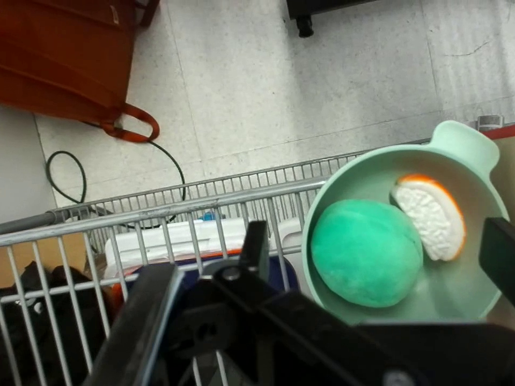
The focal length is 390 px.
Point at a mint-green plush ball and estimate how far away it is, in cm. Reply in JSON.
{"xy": [367, 248], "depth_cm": 21.0}
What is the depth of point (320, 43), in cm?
94.8
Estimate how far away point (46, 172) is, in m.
1.004
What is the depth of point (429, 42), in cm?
93.4
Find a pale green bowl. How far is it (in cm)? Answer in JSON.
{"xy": [455, 294], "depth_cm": 24.3}
